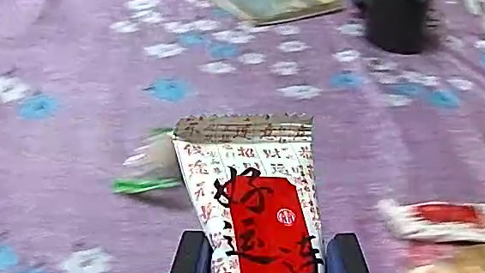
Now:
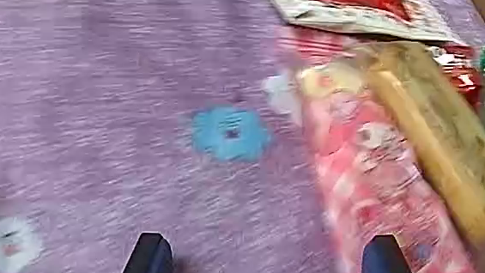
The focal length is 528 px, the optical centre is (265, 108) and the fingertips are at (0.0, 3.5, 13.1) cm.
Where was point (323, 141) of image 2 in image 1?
out of view
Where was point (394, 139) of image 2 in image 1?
out of view
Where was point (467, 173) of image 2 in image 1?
out of view
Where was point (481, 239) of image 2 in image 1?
out of view
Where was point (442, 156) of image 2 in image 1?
out of view
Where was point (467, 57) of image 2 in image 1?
out of view
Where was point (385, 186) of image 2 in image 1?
out of view
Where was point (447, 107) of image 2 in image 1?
out of view
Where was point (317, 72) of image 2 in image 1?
[425, 270]
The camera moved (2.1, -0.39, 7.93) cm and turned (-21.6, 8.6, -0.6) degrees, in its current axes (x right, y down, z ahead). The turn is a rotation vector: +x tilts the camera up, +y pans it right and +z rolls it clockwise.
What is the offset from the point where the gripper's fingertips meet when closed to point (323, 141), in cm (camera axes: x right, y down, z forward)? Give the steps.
In image 1: out of view, so can't triangulate
Depth ≈ 14.9 cm
Right of the camera = (x − centre x) × depth ÷ focal length = (323 − 265) × 14.9 ÷ 528 = 1.6 cm
Down from the camera = (y − centre y) × depth ÷ focal length = (141 − 108) × 14.9 ÷ 528 = 0.9 cm
Offset = (right, down, depth) − fingertips = (1.6, 0.9, 14.9) − (0.0, 3.5, 13.1) = (1.6, -2.6, 1.8) cm
Between the fingers? no
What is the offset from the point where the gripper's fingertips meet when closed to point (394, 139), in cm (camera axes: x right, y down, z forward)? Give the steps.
In image 1: out of view, so can't triangulate
Depth ≈ 14.9 cm
Right of the camera = (x − centre x) × depth ÷ focal length = (394 − 265) × 14.9 ÷ 528 = 3.6 cm
Down from the camera = (y − centre y) × depth ÷ focal length = (139 − 108) × 14.9 ÷ 528 = 0.9 cm
Offset = (right, down, depth) − fingertips = (3.6, 0.9, 14.9) − (0.0, 3.5, 13.1) = (3.6, -2.6, 1.8) cm
Between the fingers? no
